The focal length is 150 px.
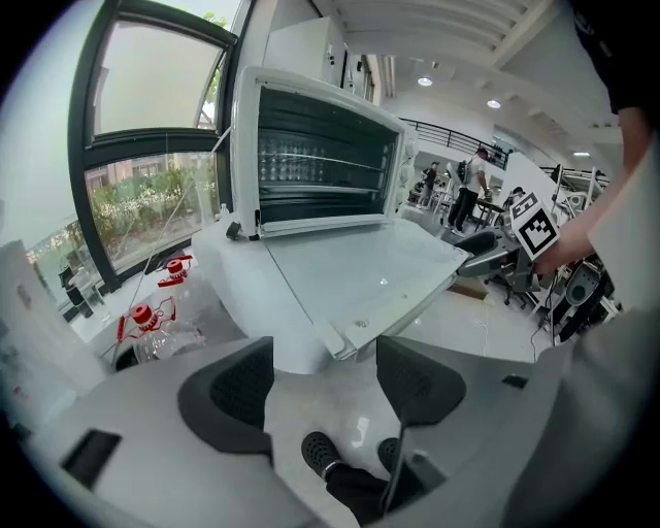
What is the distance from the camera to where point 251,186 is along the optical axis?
0.198 m

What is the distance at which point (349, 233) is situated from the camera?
0.328 m

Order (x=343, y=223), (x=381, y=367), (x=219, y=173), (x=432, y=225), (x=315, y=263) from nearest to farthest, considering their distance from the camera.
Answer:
1. (x=381, y=367)
2. (x=315, y=263)
3. (x=343, y=223)
4. (x=219, y=173)
5. (x=432, y=225)

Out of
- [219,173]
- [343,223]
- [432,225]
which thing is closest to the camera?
[343,223]

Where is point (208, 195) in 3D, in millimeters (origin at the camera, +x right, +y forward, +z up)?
(-963, 1019, 523)

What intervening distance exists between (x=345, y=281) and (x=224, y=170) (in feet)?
4.209

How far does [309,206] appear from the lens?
321 millimetres

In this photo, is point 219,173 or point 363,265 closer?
point 363,265

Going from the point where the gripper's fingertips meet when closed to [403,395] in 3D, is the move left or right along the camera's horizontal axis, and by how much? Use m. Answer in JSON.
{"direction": "right", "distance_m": 0.028}

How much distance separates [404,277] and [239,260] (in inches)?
9.12

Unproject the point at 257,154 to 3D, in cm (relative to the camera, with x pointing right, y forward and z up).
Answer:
(-10.1, 18.3, 15.0)

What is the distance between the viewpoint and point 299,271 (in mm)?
184

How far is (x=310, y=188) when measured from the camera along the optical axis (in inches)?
11.01

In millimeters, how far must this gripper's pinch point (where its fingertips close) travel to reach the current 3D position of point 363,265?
87

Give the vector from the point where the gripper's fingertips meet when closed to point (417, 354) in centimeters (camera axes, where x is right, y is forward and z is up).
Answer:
(3.0, -5.4, 1.3)

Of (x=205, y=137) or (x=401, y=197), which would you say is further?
(x=205, y=137)

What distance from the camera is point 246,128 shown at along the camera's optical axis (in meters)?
0.153

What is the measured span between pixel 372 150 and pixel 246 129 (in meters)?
0.320

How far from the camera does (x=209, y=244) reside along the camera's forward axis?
0.213 metres

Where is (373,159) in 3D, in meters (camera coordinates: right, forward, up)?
(0.120, 0.364, 0.270)

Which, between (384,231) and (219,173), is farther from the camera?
(219,173)

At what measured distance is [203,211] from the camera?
1.008 meters

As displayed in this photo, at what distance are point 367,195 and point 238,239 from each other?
31.7cm

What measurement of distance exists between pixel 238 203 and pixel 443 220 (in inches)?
140.82

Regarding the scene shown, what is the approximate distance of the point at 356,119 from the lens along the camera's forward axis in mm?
245

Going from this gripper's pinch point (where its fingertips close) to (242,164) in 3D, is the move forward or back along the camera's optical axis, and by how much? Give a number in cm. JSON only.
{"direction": "forward", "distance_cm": 6.4}

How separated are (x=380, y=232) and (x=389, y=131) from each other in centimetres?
24.6
